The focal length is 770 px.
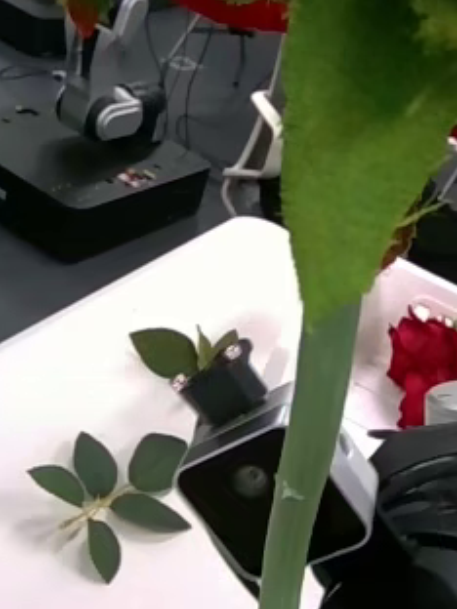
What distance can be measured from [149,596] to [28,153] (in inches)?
76.15

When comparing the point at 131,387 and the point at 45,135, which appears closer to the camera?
the point at 131,387

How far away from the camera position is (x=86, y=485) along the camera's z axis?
0.562 meters

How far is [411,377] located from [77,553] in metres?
0.346

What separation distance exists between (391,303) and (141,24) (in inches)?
67.66

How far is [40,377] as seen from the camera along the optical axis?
656 millimetres

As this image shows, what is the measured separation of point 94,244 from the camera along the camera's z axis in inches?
87.64

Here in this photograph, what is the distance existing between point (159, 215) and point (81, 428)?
185.6cm

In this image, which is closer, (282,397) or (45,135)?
(282,397)

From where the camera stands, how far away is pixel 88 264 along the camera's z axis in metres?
2.214

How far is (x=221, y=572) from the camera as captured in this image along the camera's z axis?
540 millimetres

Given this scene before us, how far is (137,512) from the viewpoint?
1.838 feet

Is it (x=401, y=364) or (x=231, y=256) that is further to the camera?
(x=231, y=256)

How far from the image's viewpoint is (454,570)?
8.23 inches

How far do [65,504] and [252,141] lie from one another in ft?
4.306

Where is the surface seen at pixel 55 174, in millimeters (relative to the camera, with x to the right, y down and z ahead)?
(-488, -370, 2207)

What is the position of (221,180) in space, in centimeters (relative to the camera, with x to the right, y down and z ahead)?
(-2.3, -47.2, 291.9)

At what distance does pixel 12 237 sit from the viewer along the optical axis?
2217mm

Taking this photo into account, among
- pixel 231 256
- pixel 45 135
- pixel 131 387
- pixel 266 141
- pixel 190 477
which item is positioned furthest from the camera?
pixel 45 135

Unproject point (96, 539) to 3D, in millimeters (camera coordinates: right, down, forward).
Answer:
(-89, 161, 529)

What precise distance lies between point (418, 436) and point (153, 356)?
1.428ft

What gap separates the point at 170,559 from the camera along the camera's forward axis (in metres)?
0.538

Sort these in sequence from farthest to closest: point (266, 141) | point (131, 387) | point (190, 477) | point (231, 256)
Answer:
point (266, 141)
point (231, 256)
point (131, 387)
point (190, 477)
